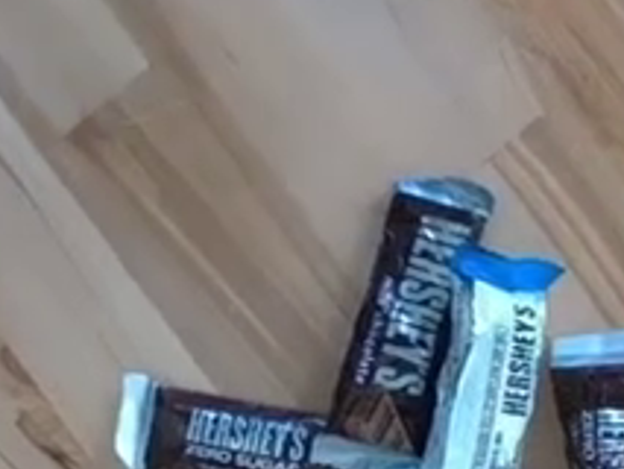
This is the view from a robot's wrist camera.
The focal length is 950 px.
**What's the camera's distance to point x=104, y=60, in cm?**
Its depth is about 31.0 cm.

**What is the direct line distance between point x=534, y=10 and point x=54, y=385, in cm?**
Roughly 18.3 cm in a straight line.

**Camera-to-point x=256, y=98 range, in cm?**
Roughly 29.7 cm.

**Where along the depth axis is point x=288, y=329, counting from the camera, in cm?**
About 28.6 cm from the camera.

